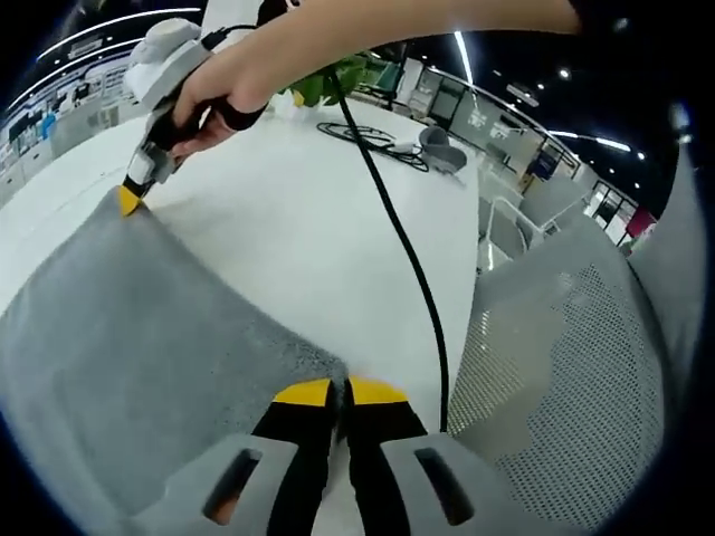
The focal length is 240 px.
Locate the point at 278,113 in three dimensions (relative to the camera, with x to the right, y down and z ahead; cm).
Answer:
(-21.5, -48.6, 58.6)

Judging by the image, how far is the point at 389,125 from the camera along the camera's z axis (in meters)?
0.843

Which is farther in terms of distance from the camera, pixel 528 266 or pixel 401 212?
pixel 401 212

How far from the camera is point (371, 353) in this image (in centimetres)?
16.5

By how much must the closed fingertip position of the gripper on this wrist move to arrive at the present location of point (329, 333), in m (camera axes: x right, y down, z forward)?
(-0.012, -0.006, 0.043)

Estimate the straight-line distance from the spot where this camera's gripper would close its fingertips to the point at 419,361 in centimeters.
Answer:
7.5

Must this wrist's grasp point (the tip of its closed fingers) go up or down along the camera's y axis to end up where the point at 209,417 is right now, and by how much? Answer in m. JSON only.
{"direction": "down", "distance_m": 0.029}

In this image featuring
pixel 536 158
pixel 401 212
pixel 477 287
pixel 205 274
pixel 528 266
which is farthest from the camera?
pixel 536 158

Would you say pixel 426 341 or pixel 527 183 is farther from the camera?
pixel 527 183

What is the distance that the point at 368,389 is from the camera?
9.7 cm

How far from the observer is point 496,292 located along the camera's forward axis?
235 millimetres

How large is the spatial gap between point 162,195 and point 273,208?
15.6cm

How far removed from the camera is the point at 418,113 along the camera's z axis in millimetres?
5007

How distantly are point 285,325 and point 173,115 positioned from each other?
196 mm

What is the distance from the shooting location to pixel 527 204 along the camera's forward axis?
109.5 cm

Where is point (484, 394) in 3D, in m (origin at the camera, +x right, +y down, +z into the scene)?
(0.110, 0.100, 0.151)

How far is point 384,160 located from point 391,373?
0.449 metres

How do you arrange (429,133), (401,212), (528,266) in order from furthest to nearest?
1. (429,133)
2. (401,212)
3. (528,266)

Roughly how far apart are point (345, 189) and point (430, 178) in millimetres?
260

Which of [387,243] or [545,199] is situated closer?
[387,243]

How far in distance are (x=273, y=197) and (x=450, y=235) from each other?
249mm

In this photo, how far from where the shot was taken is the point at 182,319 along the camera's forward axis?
0.129 m

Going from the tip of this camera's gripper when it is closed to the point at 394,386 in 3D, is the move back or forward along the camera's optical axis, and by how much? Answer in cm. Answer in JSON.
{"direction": "forward", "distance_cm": 2.6}

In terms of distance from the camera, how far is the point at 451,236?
321 mm

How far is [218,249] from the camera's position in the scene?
0.625ft

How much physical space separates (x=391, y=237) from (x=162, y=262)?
0.238 meters

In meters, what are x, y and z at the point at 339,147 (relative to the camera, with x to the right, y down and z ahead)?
(-0.021, -0.263, 0.456)
